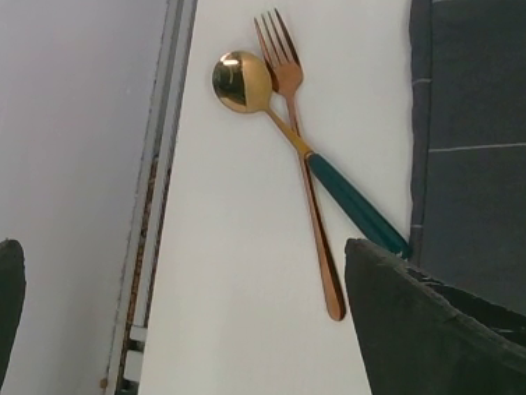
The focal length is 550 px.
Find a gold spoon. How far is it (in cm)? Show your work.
Location: (240, 78)
Endpoints: (219, 59), (410, 249)
Span in the image = √((410 - 219)² + (249 - 59)²) = 269 px
Actual span ≈ 18.0 cm
Depth = focal length × actual span / span in the image = 550 × 18.0 / 269 = 36.8 cm
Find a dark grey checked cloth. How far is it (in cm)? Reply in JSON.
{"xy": [523, 9], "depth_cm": 30.6}
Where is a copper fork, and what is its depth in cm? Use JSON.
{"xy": [281, 57], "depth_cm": 38.6}
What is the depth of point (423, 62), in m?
0.33
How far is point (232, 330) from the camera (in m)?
0.36
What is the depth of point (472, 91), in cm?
31.0
